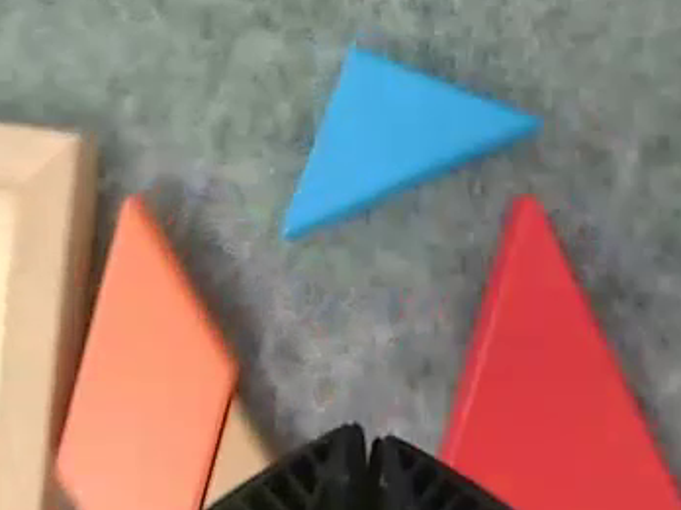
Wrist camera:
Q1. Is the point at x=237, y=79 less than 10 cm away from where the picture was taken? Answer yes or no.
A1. no

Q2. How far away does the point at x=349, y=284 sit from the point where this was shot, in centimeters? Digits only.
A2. 16.2

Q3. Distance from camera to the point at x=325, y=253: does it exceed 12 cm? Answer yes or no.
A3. yes

